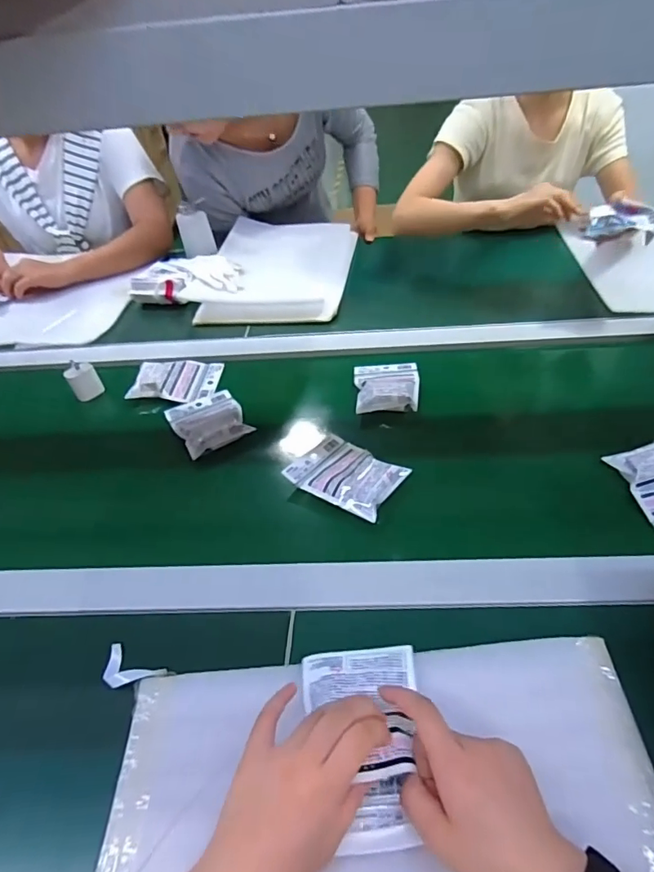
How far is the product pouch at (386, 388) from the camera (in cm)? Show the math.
Edges: (353, 383), (419, 383)
Physical span ≈ 10.0 cm
Apparent span = 419 - 353 = 66 px
Focal length ≈ 500 px
Depth = focal length × physical span / apparent span = 500 × 10.0 / 66 = 75.8 cm
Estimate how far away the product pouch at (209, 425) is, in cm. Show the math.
Edges: (177, 436), (240, 404)
Physical span ≈ 10.1 cm
Apparent span = √((240 - 177)² + (436 - 404)²) = 71 px
Depth = focal length × physical span / apparent span = 500 × 10.1 / 71 = 71.1 cm
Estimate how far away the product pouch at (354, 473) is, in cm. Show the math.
Edges: (282, 473), (411, 470)
Physical span ≈ 15.9 cm
Apparent span = √((411 - 282)² + (473 - 470)²) = 129 px
Depth = focal length × physical span / apparent span = 500 × 15.9 / 129 = 61.6 cm
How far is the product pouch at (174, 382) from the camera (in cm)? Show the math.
Edges: (136, 378), (218, 384)
Physical span ≈ 13.2 cm
Apparent span = √((218 - 136)² + (384 - 378)²) = 82 px
Depth = focal length × physical span / apparent span = 500 × 13.2 / 82 = 80.5 cm
